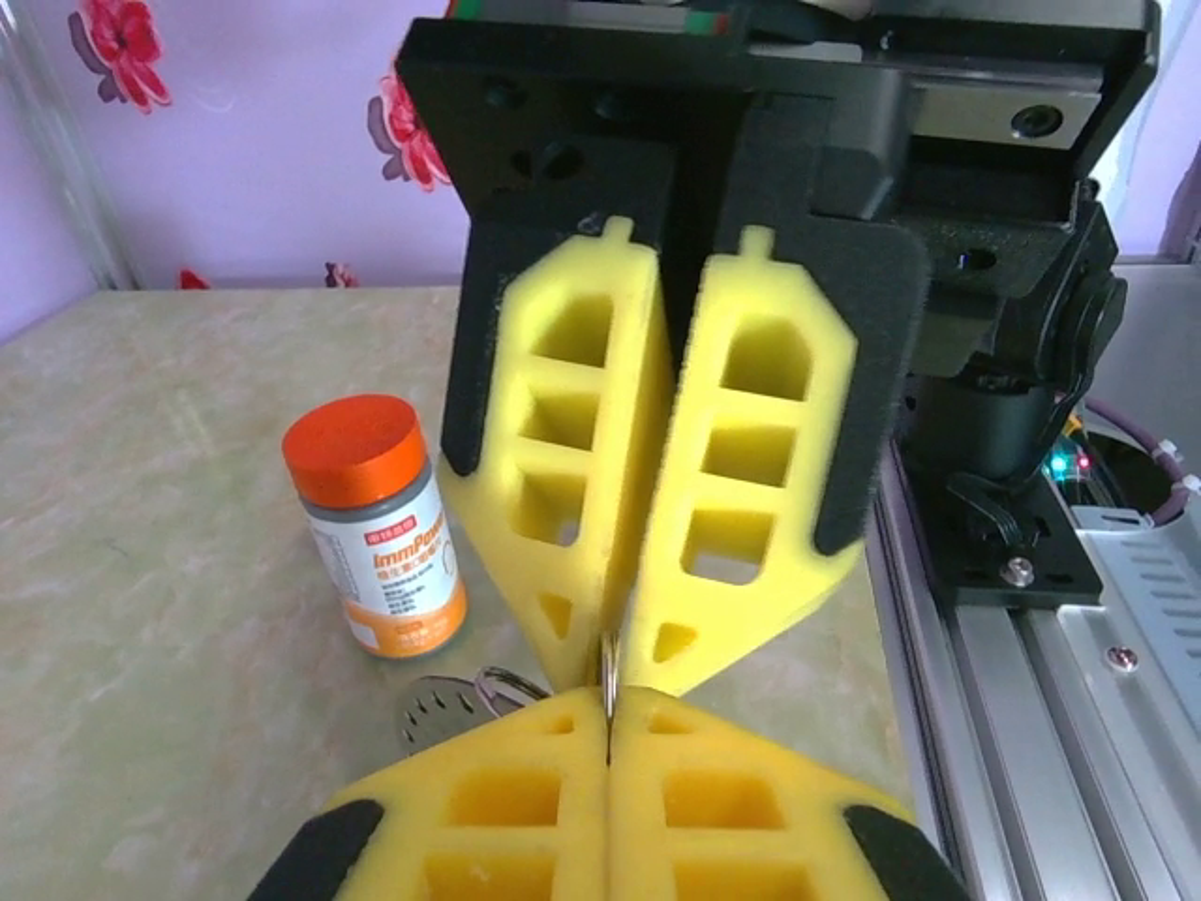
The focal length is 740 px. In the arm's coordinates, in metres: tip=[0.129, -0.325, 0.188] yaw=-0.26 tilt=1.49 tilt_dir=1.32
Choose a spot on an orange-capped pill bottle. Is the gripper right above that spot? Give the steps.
Orange-capped pill bottle: pixel (357, 458)
Spot straight below the gripper: (609, 680)
Offset right in the picture: about -0.098 m
Offset up in the picture: about 0.155 m
Picture right, in the arm's axes = (cos(yaw), sin(yaw)) = (cos(-0.26), sin(-0.26)) = (0.966, -0.257)
Picture up, in the arm's axes = (-sin(yaw), cos(yaw)) = (0.257, 0.966)
Move = offset right * picture right + offset up * picture up = -0.098 * (0.966, -0.257) + 0.155 * (0.257, 0.966) = (-0.055, 0.175) m
Goal = tip + move = (0.129, -0.325) + (-0.055, 0.175) = (0.074, -0.150) m
Distance to move = sqrt((-0.055)^2 + 0.175^2) = 0.183 m
Lined up (within 0.02 m)? 0.183 >= 0.02, so no
